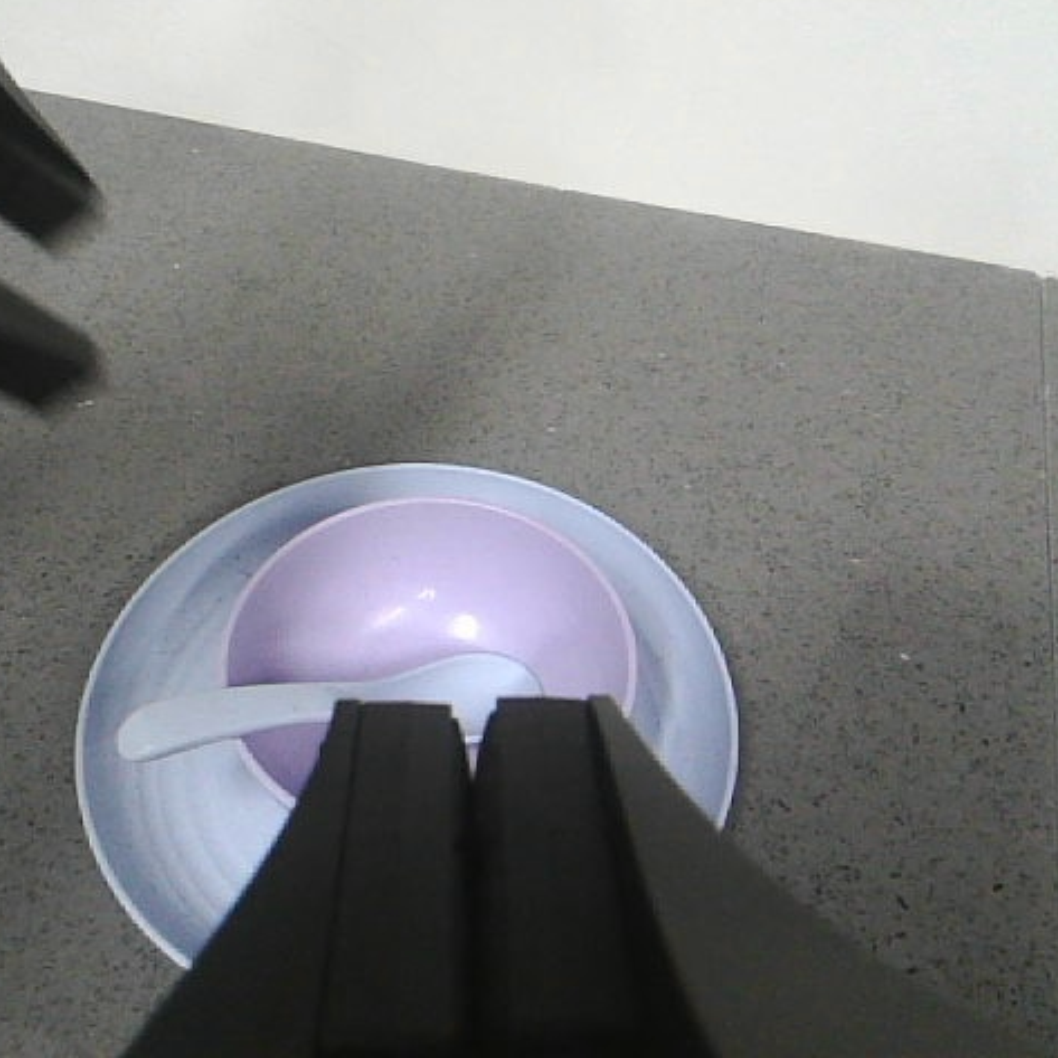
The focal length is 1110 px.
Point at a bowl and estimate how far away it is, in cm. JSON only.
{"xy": [394, 587], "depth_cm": 41.1}
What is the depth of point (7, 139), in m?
0.262
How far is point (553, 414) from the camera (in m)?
0.525
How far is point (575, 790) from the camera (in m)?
0.100
